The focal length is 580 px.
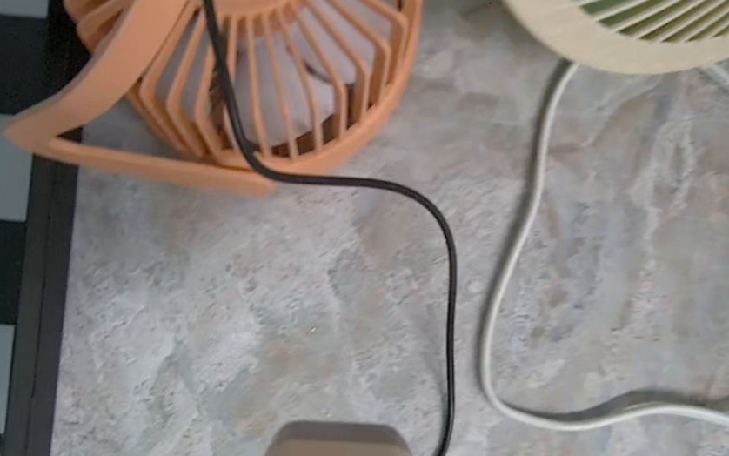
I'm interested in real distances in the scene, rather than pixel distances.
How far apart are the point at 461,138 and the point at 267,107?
85 mm

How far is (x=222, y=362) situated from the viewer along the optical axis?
0.229 m

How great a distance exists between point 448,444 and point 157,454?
4.59 inches

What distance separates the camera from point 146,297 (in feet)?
0.759

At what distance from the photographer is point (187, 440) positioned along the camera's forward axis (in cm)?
22.3

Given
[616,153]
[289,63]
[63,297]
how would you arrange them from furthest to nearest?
[616,153] → [63,297] → [289,63]

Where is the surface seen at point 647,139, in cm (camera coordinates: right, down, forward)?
(11.4, -3.2, 25.2)

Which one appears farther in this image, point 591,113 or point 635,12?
point 591,113

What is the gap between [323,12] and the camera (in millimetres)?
197

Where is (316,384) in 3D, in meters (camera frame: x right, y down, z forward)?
(-0.020, 0.060, 0.229)

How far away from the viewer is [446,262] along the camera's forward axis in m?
0.240

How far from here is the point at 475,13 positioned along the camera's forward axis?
25.7 cm

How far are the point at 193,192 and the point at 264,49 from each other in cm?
6.9

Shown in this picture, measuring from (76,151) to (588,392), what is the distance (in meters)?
0.211

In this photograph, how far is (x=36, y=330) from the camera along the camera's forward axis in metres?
0.208

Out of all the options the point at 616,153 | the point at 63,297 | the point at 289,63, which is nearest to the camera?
the point at 289,63

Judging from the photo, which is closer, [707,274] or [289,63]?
[289,63]

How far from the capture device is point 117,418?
8.79 inches

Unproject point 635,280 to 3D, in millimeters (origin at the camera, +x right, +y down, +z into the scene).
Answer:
(109, 21, 242)

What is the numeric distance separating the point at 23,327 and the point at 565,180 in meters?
0.214

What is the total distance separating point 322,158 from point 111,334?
0.107 m

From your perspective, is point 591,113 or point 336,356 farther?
point 591,113

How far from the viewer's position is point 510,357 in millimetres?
235
